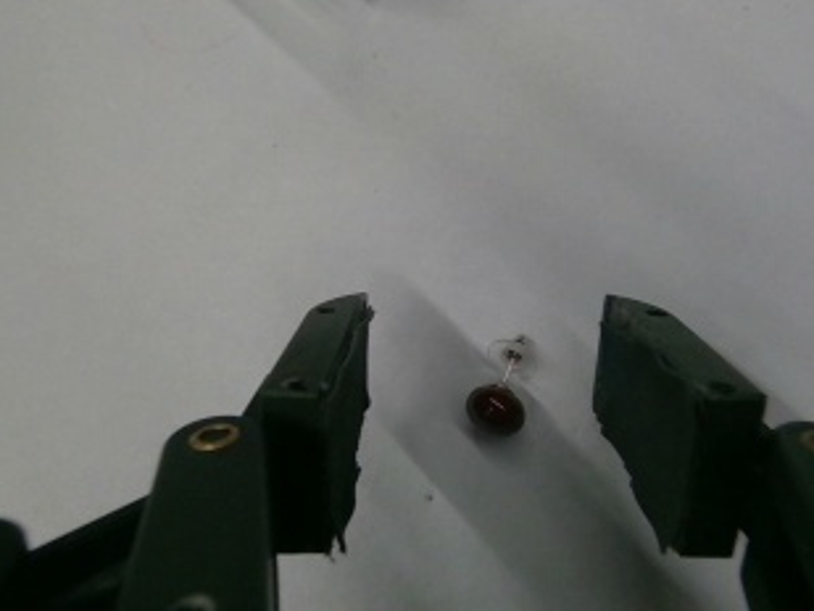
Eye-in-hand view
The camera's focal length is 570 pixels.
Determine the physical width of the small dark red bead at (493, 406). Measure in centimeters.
Probably around 1.0 centimeters.
